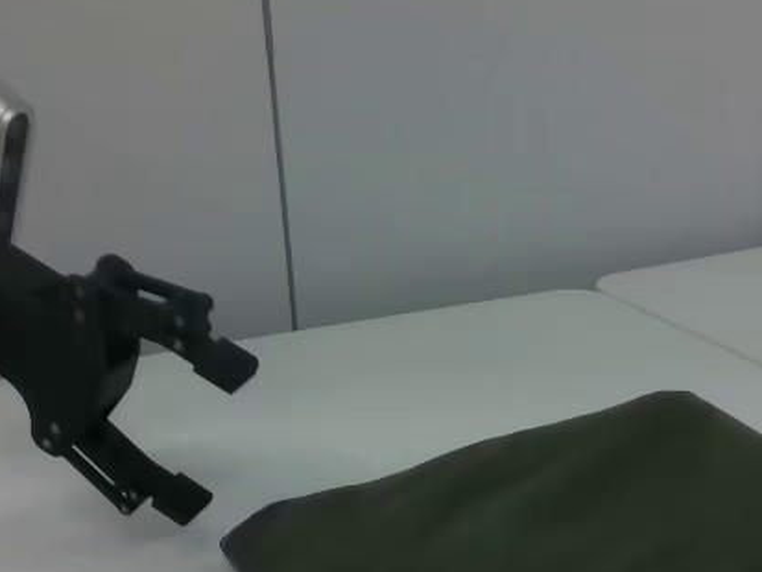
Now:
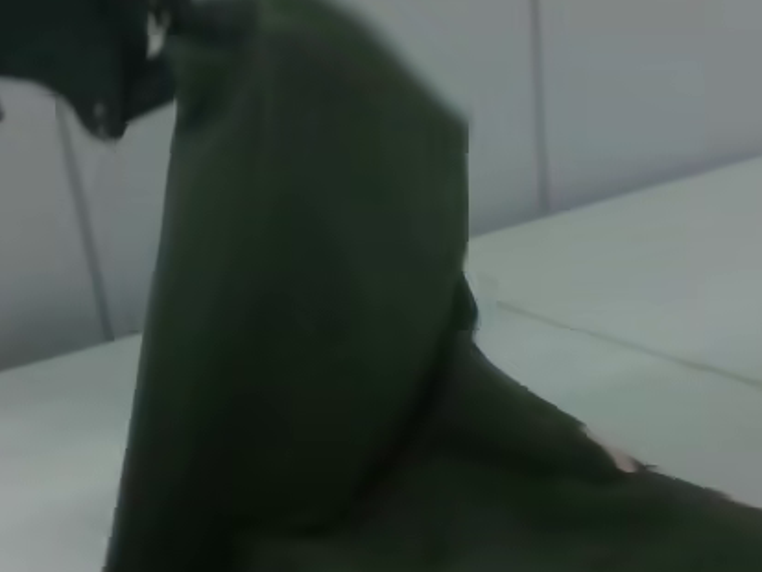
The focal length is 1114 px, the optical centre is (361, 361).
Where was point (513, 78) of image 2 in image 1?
[752, 93]
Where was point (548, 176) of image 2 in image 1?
out of view
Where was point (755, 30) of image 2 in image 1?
out of view
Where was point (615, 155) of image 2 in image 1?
out of view
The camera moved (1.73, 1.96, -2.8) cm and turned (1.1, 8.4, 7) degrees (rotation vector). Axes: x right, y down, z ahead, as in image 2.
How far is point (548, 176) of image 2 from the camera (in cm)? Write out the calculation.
Same point in image 1: out of view, so can't triangulate
Depth ≈ 97.4 cm
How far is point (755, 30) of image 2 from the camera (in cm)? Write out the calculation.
Same point in image 1: out of view, so can't triangulate
Depth ≈ 102.5 cm
